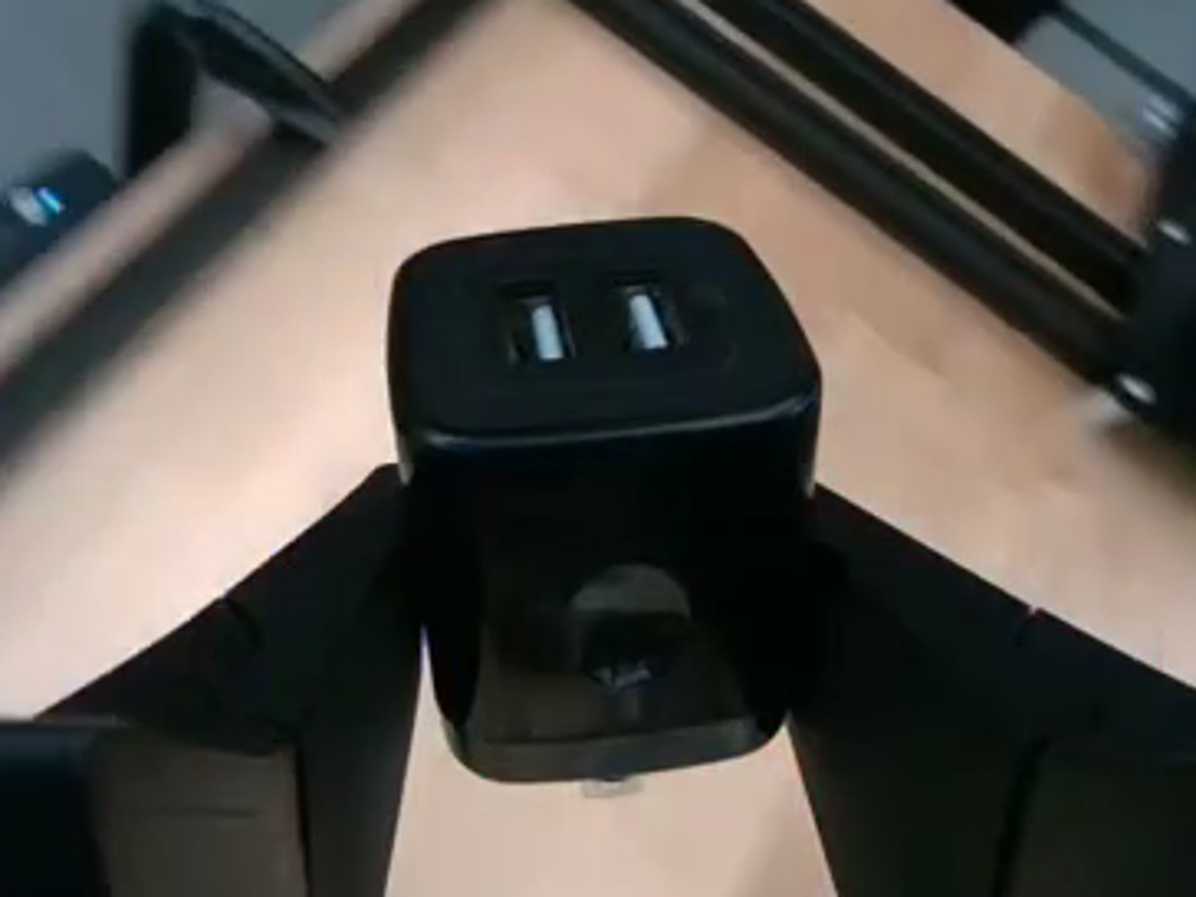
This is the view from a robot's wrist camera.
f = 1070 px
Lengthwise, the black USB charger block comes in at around 5 centimetres.
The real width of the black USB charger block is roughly 3 centimetres.
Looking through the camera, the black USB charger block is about 8 centimetres away.
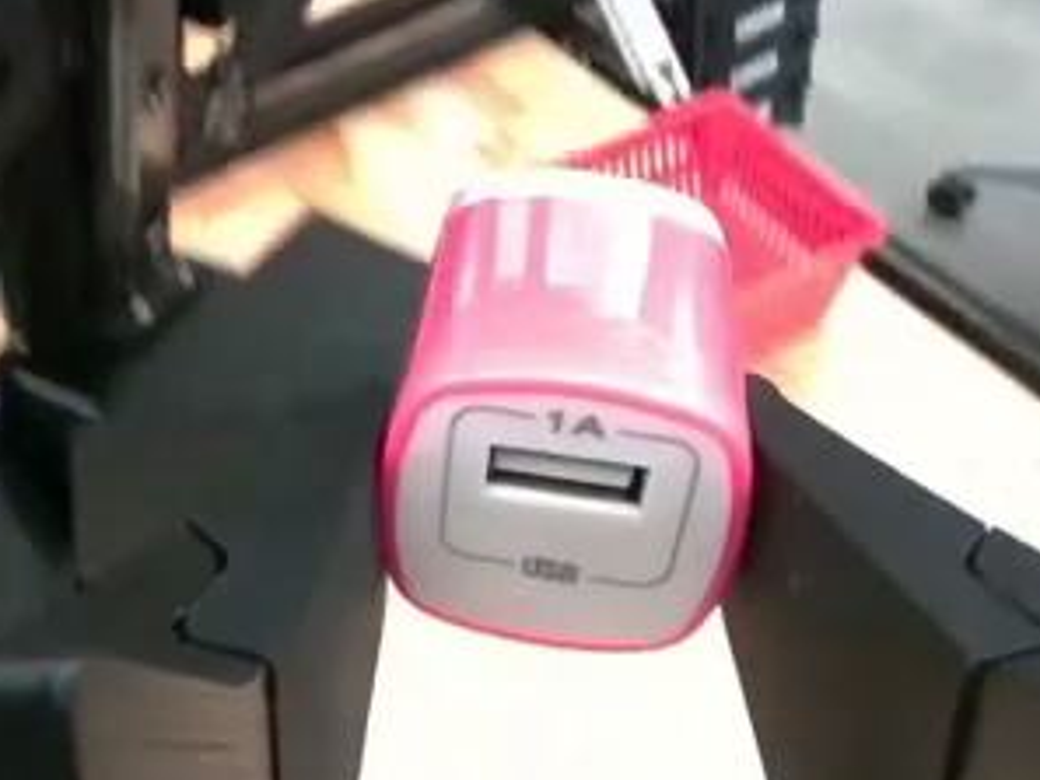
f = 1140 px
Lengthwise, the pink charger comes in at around 4 centimetres.
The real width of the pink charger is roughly 3 centimetres.
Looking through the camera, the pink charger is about 9 centimetres away.
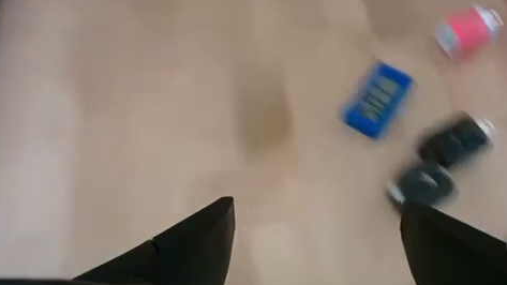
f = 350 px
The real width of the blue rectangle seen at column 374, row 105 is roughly 4 centimetres.
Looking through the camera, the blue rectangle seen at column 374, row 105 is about 29 centimetres away.
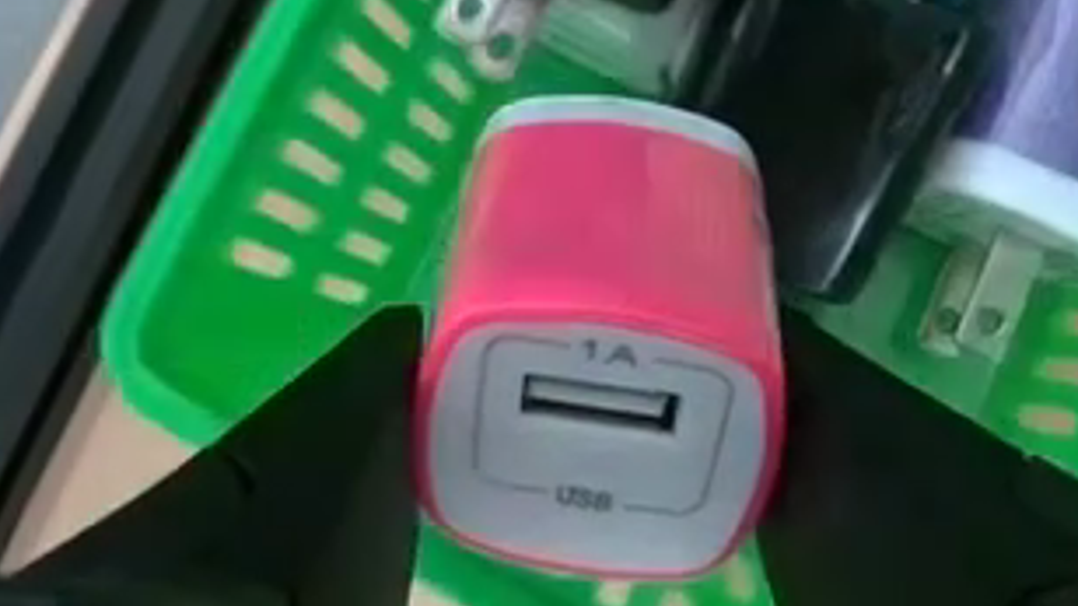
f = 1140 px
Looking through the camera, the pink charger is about 9 centimetres away.
